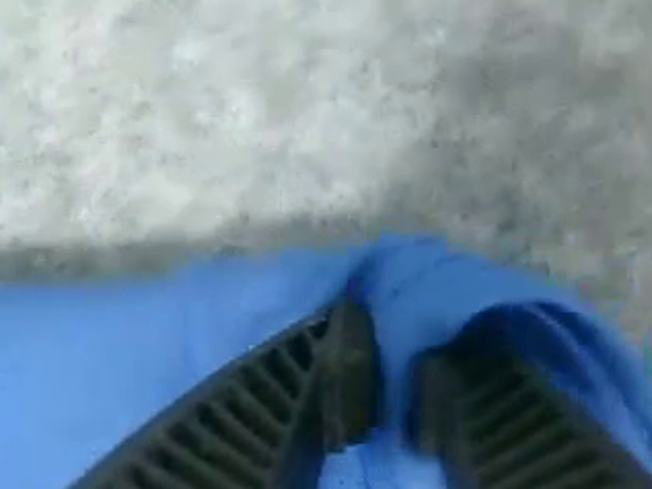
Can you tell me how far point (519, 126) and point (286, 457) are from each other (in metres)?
0.06

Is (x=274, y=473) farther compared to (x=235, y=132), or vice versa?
(x=235, y=132)

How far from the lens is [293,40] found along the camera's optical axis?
0.14m

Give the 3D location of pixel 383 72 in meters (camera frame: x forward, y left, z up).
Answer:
(0.135, -0.008, 0.025)

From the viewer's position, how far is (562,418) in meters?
0.10

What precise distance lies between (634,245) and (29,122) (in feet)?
0.31

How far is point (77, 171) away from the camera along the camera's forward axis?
146 mm

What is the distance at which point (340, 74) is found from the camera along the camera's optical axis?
0.447 feet

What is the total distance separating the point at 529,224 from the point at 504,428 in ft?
0.13

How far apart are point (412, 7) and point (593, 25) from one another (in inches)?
1.03

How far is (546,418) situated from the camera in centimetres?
10.6

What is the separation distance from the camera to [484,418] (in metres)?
0.11

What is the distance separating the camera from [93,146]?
5.72 inches

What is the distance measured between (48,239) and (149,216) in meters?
0.02

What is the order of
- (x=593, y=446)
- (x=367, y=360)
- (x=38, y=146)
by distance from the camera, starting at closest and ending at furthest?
(x=593, y=446)
(x=367, y=360)
(x=38, y=146)

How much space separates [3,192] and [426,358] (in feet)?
0.24

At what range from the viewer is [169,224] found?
145 millimetres

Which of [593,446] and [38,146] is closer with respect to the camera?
[593,446]

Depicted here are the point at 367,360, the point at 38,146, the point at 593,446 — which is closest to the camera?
the point at 593,446

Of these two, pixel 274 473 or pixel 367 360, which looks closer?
pixel 274 473

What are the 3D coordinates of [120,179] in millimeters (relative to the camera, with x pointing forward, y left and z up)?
(146, 31, 10)

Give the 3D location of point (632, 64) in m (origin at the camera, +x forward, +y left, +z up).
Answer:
(0.129, -0.044, 0.026)

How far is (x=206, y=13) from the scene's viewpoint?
0.452ft
